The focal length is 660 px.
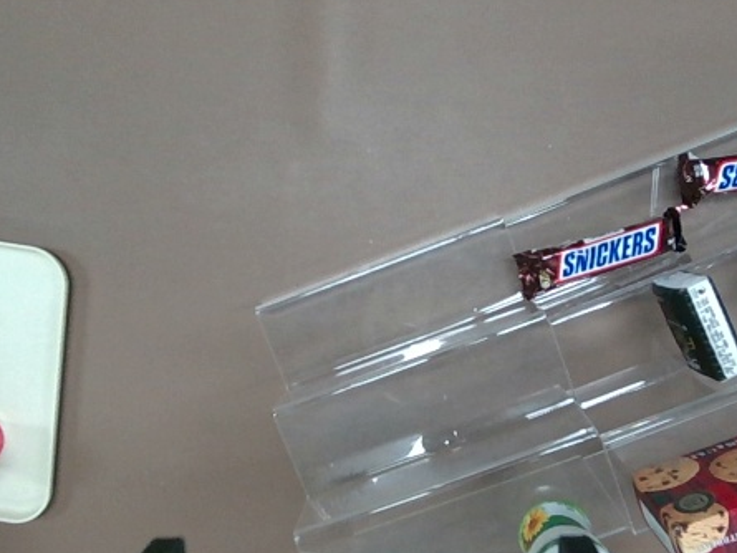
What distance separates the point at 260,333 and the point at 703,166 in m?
0.39

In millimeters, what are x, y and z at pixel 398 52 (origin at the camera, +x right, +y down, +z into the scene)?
(26, -187, 562)

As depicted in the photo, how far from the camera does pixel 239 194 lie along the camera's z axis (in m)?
0.58

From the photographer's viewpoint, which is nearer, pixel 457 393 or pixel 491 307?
pixel 457 393

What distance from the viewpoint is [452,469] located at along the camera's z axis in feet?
1.66

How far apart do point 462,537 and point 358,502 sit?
0.287 ft

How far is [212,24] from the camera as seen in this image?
22.53 inches

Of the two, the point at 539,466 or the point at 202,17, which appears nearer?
the point at 539,466

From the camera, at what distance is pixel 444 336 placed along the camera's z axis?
1.854 feet

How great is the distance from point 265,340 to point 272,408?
0.199 ft

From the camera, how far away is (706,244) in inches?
20.90

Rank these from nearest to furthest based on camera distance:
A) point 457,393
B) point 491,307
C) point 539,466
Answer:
point 539,466, point 457,393, point 491,307

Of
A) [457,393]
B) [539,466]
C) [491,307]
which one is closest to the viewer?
[539,466]

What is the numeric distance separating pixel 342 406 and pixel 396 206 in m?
0.18

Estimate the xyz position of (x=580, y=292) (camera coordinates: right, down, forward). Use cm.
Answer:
(18.1, 1.3, 55.1)

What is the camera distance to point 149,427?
60.1 cm

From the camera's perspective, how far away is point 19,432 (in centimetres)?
60.8

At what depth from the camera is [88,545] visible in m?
0.61

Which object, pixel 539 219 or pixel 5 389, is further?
pixel 5 389

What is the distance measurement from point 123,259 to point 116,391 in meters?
0.12

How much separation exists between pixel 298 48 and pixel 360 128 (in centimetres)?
8.1

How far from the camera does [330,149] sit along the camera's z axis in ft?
1.87

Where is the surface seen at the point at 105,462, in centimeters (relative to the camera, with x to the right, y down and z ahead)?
(-23.6, 16.9, 60.6)
